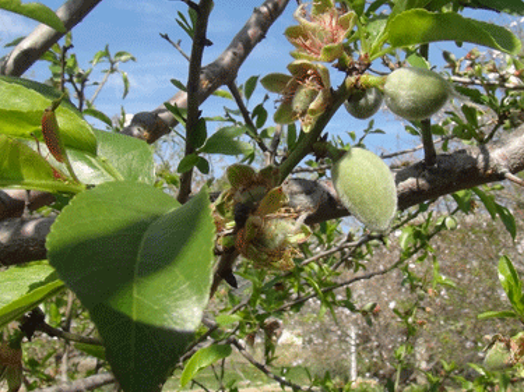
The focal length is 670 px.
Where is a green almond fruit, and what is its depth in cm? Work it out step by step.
Pixel: (366, 189)
Edge pixels: (347, 152), (387, 229)
Span in pixels = √((387 − 347)² + (229 − 152)²) = 87 px
Real span ≈ 2.0 cm
Distance from the camera = focal length × real span / span in pixels = 670 × 2.0 / 87 = 15.4 cm
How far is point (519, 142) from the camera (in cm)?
20.5
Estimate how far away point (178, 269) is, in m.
0.09
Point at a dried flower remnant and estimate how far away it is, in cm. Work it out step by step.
Pixel: (257, 218)
Edge pixels: (228, 168), (287, 268)
Span in pixels = √((287 − 228)² + (268 − 168)²) = 116 px
Real span ≈ 2.5 cm
Distance from the camera = focal length × real span / span in pixels = 670 × 2.5 / 116 = 14.4 cm
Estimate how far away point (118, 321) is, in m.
0.09
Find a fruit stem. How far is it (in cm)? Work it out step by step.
Pixel: (315, 130)
Edge pixels: (278, 180), (352, 78)
Span in pixels = √((352 − 278)² + (180 − 78)²) = 126 px
Real span ≈ 2.8 cm
Distance from the camera = focal length × real span / span in pixels = 670 × 2.8 / 126 = 14.9 cm
